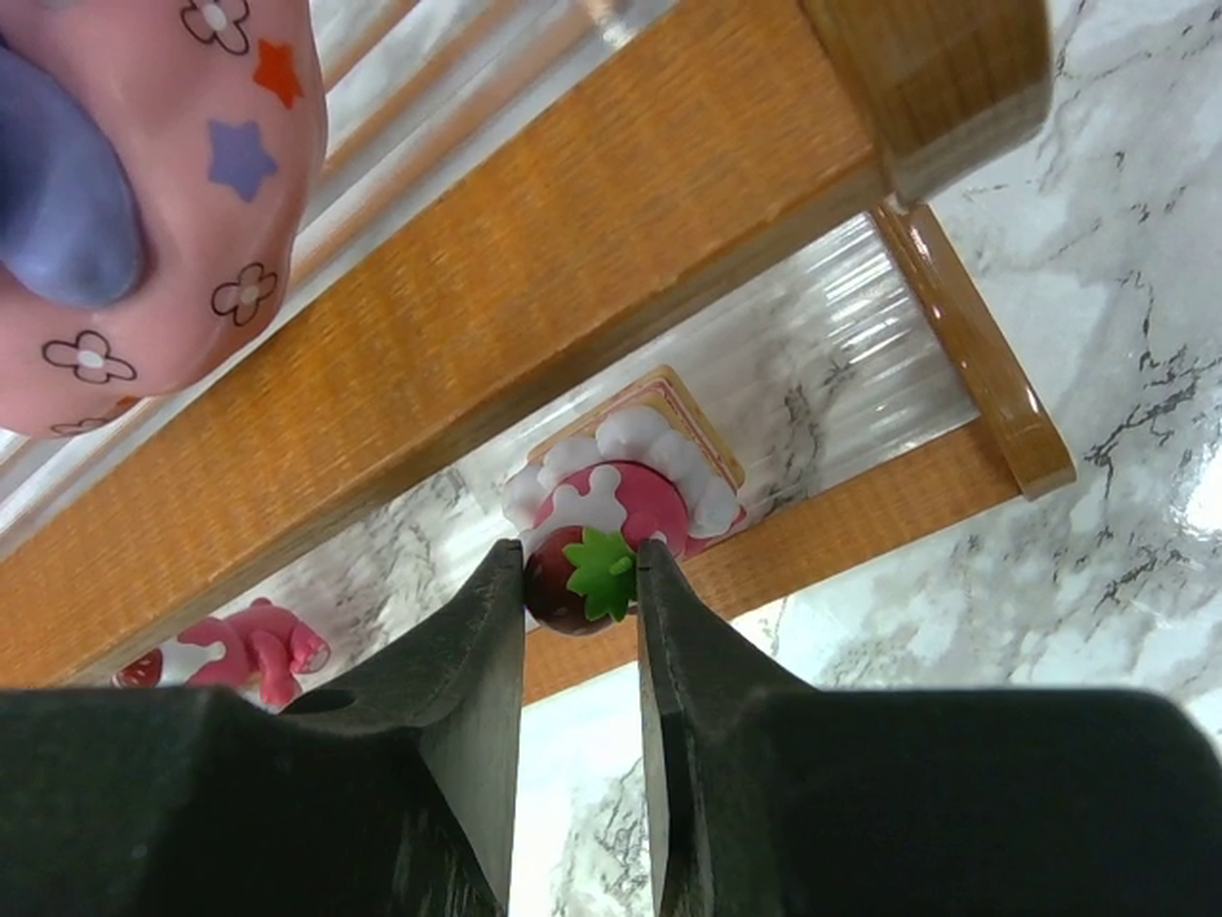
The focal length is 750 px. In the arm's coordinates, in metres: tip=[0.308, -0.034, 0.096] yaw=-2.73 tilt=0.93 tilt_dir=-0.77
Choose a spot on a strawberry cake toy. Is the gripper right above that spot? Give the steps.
Strawberry cake toy: at (642, 469)
Where the gripper would land: (585, 561)
Error right in the picture ≈ 0.003 m
Error up in the picture ≈ 0.017 m
Picture right, in the arm's axes = (cos(yaw), sin(yaw)) = (cos(-2.73), sin(-2.73)) = (-0.916, -0.400)
Picture up, in the arm's axes = (-sin(yaw), cos(yaw)) = (0.400, -0.916)
Move = error right × picture right + error up × picture up = 0.003 × (-0.916, -0.400) + 0.017 × (0.400, -0.916) = (0.004, -0.017) m
Target = tip + move = (0.308, -0.034) + (0.004, -0.017) = (0.312, -0.051) m
Length of the move = √(0.004² + (-0.017)²) = 0.017 m
Lined up (within 0.02 m)? 0.017 < 0.02, so yes
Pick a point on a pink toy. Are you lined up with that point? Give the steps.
Pink toy: at (201, 90)
Where the gripper would land: (585, 561)
Error right in the picture ≈ 0.017 m, after correcting for the viewing angle (in raw pixels, the point is left of the landing spot)
Error up in the picture ≈ 0.053 m
Picture right, in the arm's axes = (cos(yaw), sin(yaw)) = (cos(-2.73), sin(-2.73)) = (-0.916, -0.400)
Picture up, in the arm's axes = (-sin(yaw), cos(yaw)) = (0.400, -0.916)
Move = error right × picture right + error up × picture up = 0.017 × (-0.916, -0.400) + 0.053 × (0.400, -0.916) = (0.006, -0.055) m
Target = tip + move = (0.308, -0.034) + (0.006, -0.055) = (0.314, -0.089) m
Length of the move = √(0.006² + (-0.055)²) = 0.055 m
Lined up (within 0.02 m)? 0.055 ≥ 0.02, so no
